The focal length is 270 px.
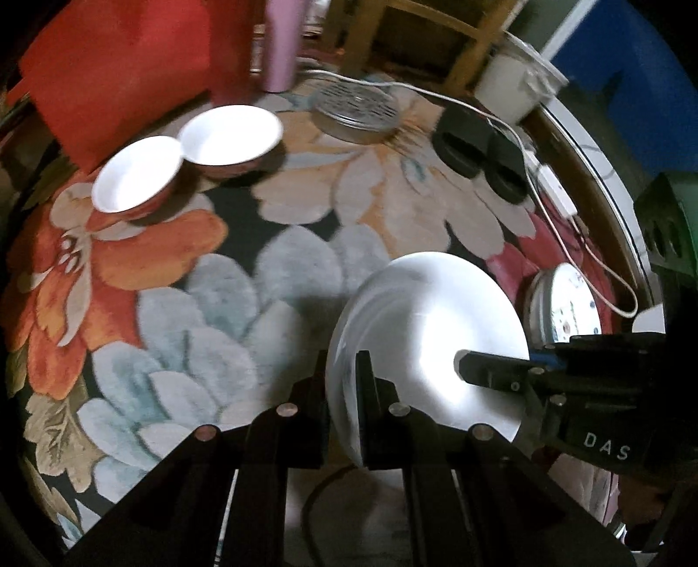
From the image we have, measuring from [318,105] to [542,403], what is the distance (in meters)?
0.387

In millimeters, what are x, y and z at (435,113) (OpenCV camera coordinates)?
(176, -358, 435)

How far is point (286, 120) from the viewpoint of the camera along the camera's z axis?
321 millimetres

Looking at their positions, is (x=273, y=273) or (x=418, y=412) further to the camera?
(x=273, y=273)

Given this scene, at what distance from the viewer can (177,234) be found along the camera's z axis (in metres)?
0.228

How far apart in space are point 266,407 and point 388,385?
0.487ft

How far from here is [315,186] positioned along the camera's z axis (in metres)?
0.289

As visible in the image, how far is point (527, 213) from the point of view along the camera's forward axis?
0.395 m

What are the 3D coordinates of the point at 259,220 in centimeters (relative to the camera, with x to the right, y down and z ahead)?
(-9.0, -7.2, 25.7)

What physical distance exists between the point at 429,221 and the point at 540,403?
0.891 ft

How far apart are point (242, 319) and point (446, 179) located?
0.333 m

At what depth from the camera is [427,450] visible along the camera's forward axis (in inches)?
2.31

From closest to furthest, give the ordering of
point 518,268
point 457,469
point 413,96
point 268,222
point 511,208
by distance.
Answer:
point 457,469 < point 268,222 < point 518,268 < point 511,208 < point 413,96

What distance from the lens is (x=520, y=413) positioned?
0.347 feet

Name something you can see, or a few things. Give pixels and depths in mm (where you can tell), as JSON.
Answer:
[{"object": "plain white plate", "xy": [430, 349], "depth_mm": 147}, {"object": "white cable", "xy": [541, 205]}, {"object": "pink bottle", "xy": [281, 44]}, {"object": "red bag", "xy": [127, 65]}, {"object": "round metal lid", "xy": [356, 111], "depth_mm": 308}]

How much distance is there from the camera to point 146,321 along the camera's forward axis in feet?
0.636

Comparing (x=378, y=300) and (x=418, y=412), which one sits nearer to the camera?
(x=418, y=412)

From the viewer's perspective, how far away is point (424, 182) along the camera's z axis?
1.110 ft
